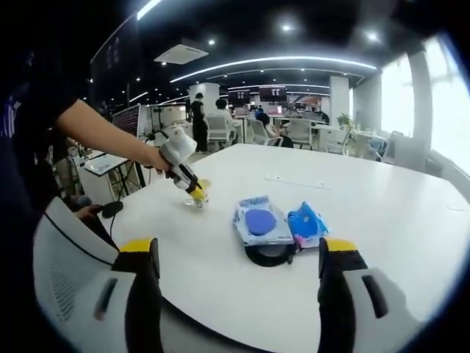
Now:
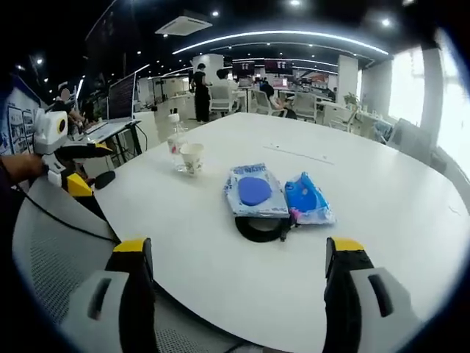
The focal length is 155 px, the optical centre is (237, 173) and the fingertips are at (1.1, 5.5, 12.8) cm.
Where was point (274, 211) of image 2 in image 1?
[280, 239]
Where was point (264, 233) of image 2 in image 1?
[273, 258]
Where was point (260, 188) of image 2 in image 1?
[265, 219]
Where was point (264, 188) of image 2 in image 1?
[269, 219]
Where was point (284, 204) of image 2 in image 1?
[288, 231]
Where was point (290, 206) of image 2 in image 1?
[294, 233]
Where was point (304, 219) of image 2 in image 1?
[307, 243]
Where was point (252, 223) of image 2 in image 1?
[261, 250]
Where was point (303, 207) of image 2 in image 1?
[306, 232]
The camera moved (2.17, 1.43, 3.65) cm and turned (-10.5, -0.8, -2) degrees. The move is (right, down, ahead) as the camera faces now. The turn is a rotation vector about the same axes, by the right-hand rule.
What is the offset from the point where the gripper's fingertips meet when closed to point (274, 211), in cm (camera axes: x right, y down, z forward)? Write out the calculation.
Same point in image 1: (280, 239)
Lens distortion: small
With the camera's turn undone = (280, 239) rotated by (10.5, 0.8, 2) degrees = (278, 209)
Shift in x = 278 - 274 = 4 px, too small to triangulate
Depth: about 27.4 cm
Right of the camera: about 6.7 cm
Down from the camera: about 7.1 cm
Offset = (right, down, depth) - fingertips = (6.7, 7.1, 27.4) - (1.1, 5.5, 12.8) = (5.6, 1.6, 14.6) cm
Would closing now pinch that exact spot? no
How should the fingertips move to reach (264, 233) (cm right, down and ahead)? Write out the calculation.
Same point in image 1: (273, 258)
Lens distortion: too large to triangulate
Depth: about 26.7 cm
Right of the camera: about 4.9 cm
Down from the camera: about 11.1 cm
Offset = (right, down, depth) - fingertips = (4.9, 11.1, 26.7) - (1.1, 5.5, 12.8) = (3.8, 5.6, 13.9) cm
Would closing now pinch that exact spot? no
